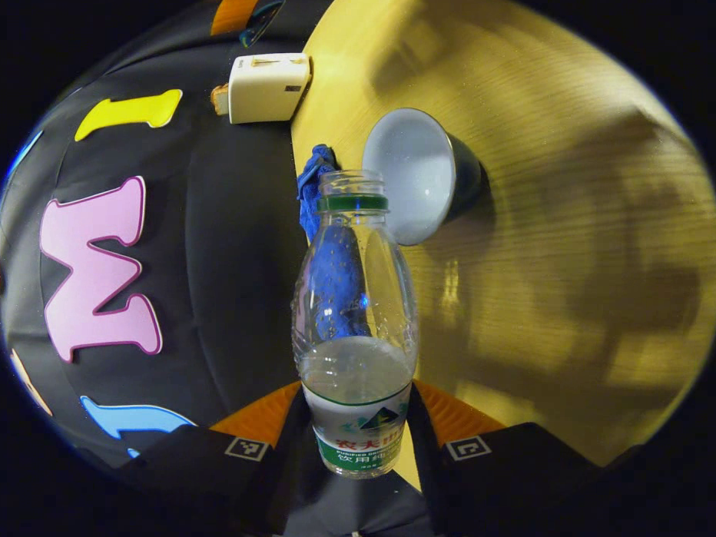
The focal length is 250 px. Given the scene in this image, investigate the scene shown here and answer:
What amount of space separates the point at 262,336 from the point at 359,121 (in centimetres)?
39.2

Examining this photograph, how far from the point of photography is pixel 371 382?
9.1cm

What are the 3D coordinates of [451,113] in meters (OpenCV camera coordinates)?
(0.064, -0.120, 0.127)

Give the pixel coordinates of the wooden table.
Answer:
(566, 259)

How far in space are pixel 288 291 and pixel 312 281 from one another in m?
0.353

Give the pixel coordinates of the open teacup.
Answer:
[417, 174]

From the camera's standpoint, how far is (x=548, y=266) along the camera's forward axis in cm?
9.6

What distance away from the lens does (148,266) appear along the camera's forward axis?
286 mm

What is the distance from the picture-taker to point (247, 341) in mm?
370

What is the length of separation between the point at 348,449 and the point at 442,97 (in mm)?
257

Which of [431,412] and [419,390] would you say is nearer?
[431,412]

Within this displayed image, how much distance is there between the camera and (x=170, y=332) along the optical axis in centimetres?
29.5

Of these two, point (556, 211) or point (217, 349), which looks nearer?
point (556, 211)

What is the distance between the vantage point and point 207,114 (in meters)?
0.331

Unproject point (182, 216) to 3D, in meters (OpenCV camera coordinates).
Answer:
(-0.289, -0.100, 0.323)

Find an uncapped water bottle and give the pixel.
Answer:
(355, 328)

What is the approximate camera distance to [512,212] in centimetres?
11.0

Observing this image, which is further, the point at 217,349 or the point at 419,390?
the point at 217,349

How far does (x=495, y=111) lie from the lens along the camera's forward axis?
10.0cm

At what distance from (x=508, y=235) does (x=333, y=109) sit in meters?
0.304
